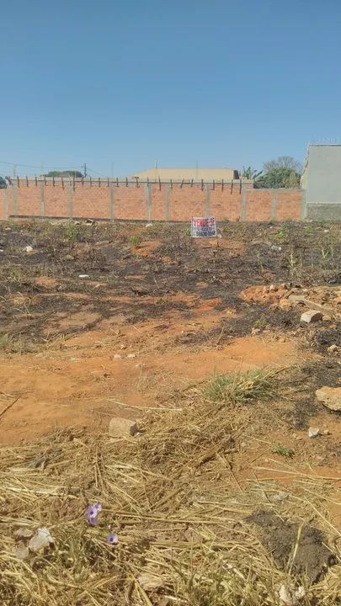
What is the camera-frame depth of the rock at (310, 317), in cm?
603.5
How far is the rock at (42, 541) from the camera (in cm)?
227.3
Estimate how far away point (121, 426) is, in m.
3.41
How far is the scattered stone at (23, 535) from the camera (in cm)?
235.8
